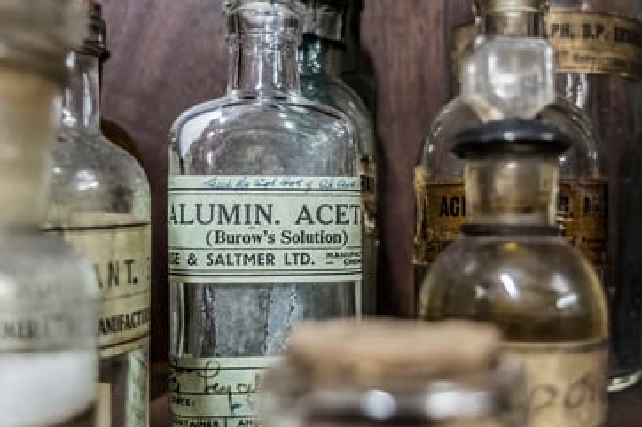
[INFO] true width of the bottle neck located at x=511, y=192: 2.2 centimeters
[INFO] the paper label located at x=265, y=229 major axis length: 5.8 centimeters
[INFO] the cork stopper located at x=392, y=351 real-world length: 4.6 centimeters
